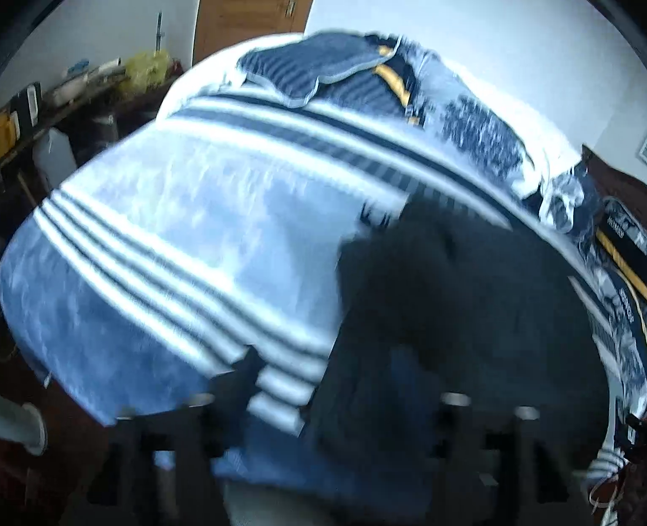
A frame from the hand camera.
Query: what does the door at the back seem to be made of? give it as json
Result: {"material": "wood"}
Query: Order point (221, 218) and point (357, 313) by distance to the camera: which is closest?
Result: point (357, 313)
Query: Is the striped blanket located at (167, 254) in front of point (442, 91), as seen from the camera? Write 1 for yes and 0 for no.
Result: 1
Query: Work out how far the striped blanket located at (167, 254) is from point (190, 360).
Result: approximately 126 millimetres
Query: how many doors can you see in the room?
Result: there's one door in view.
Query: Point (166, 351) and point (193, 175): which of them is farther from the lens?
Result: point (193, 175)
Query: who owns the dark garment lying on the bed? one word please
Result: unknown
